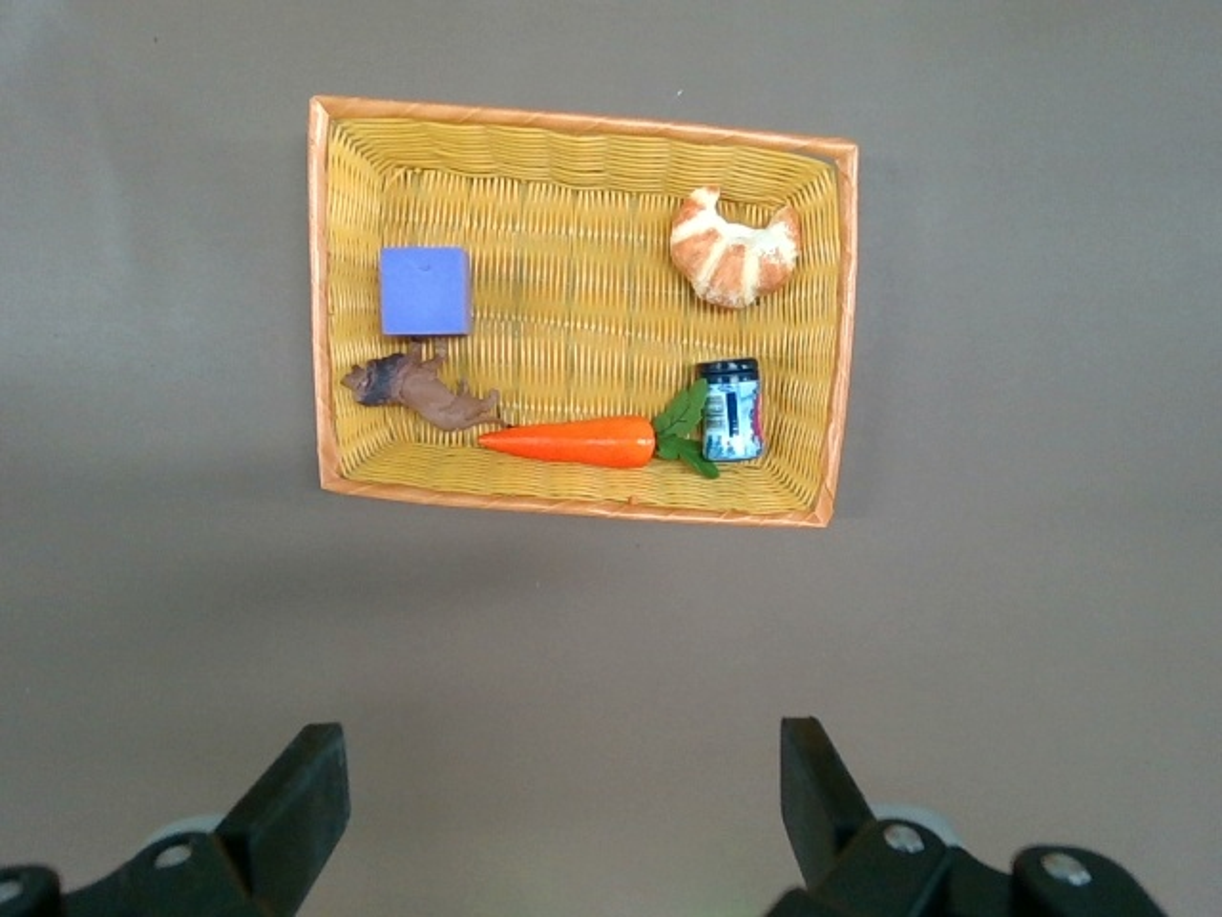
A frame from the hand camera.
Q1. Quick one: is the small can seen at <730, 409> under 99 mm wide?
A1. yep

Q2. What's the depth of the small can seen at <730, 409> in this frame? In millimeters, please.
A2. 571

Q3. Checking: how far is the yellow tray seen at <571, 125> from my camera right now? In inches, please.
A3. 20.3

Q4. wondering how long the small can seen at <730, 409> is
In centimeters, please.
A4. 7.8

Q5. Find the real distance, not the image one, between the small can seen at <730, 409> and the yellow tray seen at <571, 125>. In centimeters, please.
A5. 23.6

